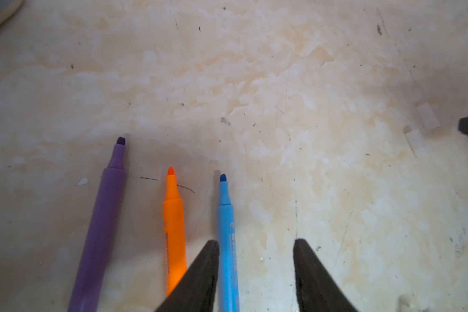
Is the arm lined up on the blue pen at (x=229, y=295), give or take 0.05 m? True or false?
false
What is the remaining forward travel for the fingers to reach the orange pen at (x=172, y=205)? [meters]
0.05
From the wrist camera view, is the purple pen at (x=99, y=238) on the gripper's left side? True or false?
true
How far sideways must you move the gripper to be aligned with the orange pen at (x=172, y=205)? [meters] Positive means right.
-0.07
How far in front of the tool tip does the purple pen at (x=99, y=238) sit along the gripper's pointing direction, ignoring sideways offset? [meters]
0.03
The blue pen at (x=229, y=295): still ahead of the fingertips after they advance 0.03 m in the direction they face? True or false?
false
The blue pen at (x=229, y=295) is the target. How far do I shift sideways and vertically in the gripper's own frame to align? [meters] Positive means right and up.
[-0.02, -0.07]
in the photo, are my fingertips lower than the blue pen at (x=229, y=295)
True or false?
false
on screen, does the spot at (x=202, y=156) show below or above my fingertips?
above
